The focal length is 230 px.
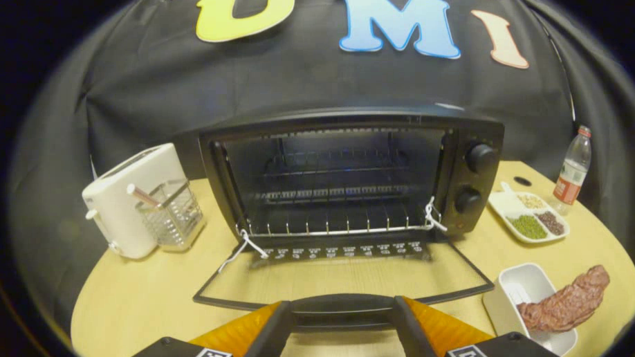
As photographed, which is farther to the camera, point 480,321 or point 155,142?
point 155,142

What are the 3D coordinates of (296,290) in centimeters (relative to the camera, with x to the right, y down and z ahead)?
(-3.0, 15.9, 24.7)

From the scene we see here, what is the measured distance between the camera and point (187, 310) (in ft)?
0.703

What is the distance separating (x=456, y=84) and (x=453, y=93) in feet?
0.116

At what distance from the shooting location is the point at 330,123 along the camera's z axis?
20.9 cm

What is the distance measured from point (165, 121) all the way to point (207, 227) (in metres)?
0.442

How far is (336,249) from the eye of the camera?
0.284m

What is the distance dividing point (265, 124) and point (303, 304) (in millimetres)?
189

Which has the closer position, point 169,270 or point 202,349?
point 202,349

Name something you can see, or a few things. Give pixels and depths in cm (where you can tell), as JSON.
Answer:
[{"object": "wire rack", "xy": [337, 221]}, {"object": "white toaster", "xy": [126, 203]}, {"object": "small bottle", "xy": [573, 171]}, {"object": "small white tray", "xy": [528, 286]}, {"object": "black electric oven", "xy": [448, 133], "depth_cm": 20.8}, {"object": "round wooden table", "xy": [130, 296]}]

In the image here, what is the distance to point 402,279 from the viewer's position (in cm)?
23.9

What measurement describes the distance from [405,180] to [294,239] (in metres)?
0.209

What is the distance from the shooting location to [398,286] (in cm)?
22.9

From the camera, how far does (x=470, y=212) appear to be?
0.790ft

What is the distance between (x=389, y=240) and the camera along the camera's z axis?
0.284 m

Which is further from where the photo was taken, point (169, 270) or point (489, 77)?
point (489, 77)

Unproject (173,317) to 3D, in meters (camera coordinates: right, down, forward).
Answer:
(-0.212, 0.207, 0.199)

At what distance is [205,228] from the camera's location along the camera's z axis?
15.50 inches
